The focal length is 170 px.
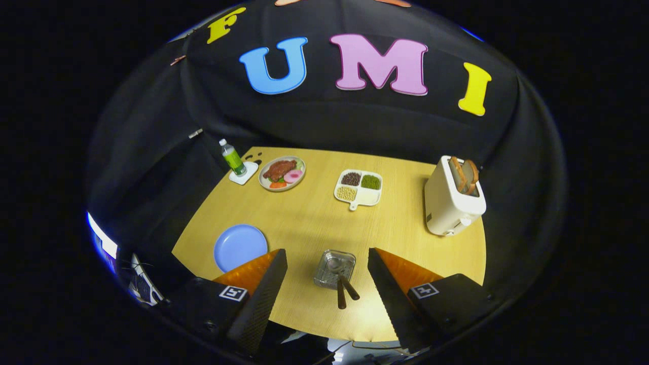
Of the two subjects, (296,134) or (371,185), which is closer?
(371,185)

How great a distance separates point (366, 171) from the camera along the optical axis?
622 mm

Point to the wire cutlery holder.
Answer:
(334, 268)

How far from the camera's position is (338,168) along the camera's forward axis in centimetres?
68.0

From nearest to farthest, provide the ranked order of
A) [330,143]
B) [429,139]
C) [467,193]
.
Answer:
[467,193] < [429,139] < [330,143]

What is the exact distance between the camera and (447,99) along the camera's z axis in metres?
0.403

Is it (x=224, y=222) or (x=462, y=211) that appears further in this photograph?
(x=224, y=222)

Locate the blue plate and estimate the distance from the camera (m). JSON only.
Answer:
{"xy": [240, 247], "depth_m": 0.452}

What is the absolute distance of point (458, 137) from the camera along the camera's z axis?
519mm

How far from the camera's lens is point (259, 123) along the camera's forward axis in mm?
768

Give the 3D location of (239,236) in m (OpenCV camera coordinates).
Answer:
(-0.296, 0.180, 0.478)

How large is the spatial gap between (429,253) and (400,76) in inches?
25.64

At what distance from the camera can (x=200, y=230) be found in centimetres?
51.0

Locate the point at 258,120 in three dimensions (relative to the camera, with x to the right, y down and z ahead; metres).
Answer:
(-0.368, -0.416, 0.749)

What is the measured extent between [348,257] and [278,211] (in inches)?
12.46

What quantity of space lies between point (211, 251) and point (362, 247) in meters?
0.516

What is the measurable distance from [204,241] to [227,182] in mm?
352

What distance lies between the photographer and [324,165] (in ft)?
2.322

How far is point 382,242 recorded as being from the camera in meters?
0.416
